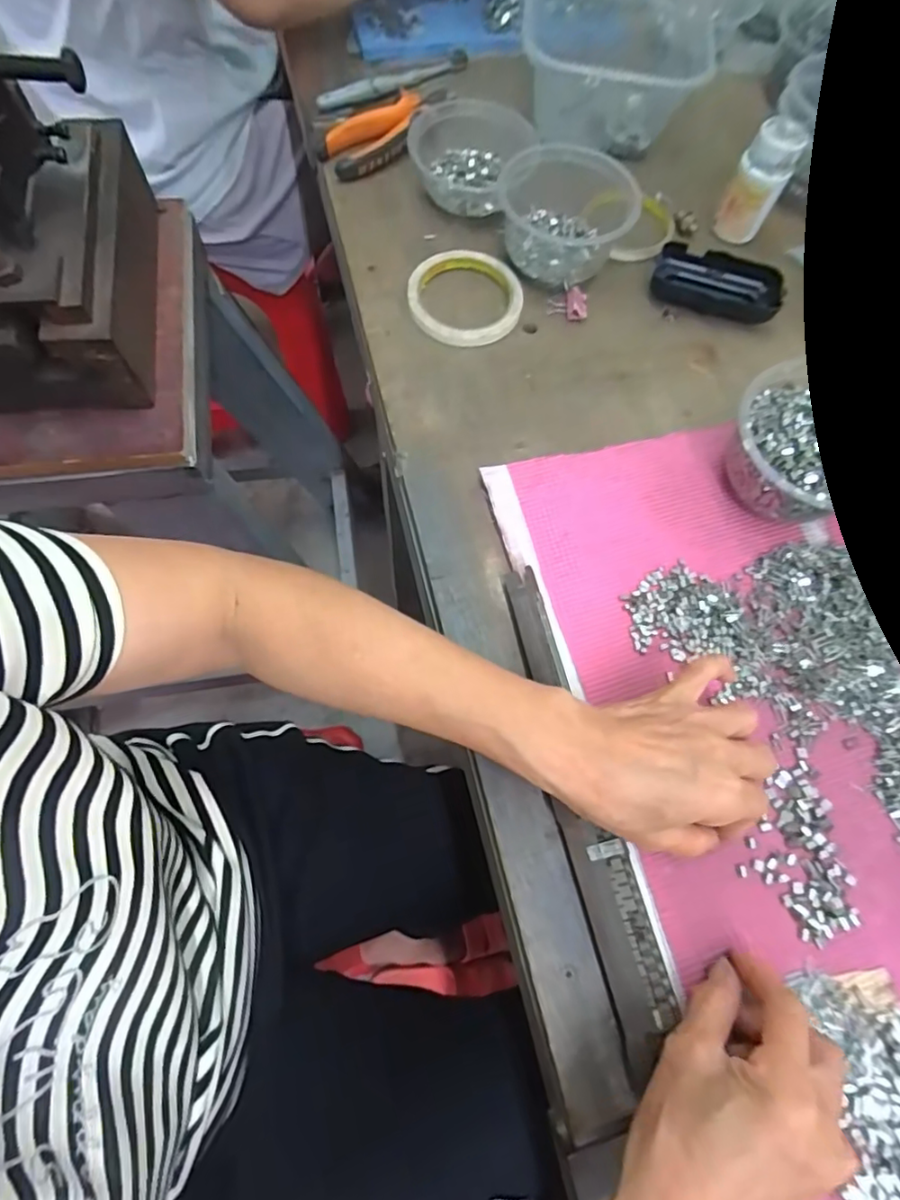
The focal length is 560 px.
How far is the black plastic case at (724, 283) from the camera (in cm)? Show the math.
Opposite edges: (653, 270), (783, 299)
Actual size across the line of sight ≈ 11.8 cm
Apparent size = √((783 - 653)² + (299 - 270)²) = 133 px
Depth = focal length × actual size / apparent size = 560 × 11.8 / 133 = 49.7 cm
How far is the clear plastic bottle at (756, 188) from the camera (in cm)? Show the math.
Opposite edges: (794, 120), (721, 240)
Actual size across the line of sight ≈ 12.4 cm
Apparent size = √((794 - 721)² + (240 - 120)²) = 140 px
Depth = focal length × actual size / apparent size = 560 × 12.4 / 140 = 49.6 cm
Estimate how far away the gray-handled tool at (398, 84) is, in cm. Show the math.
Opposite edges: (316, 108), (467, 60)
Actual size across the line of sight ≈ 16.1 cm
Apparent size = √((467 - 316)² + (108 - 60)²) = 158 px
Depth = focal length × actual size / apparent size = 560 × 16.1 / 158 = 57.1 cm
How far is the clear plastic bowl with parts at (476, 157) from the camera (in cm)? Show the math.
Opposite edges: (407, 140), (536, 140)
Actual size across the line of sight ≈ 11.8 cm
Apparent size = 536 - 407 = 129 px
Depth = focal length × actual size / apparent size = 560 × 11.8 / 129 = 51.2 cm
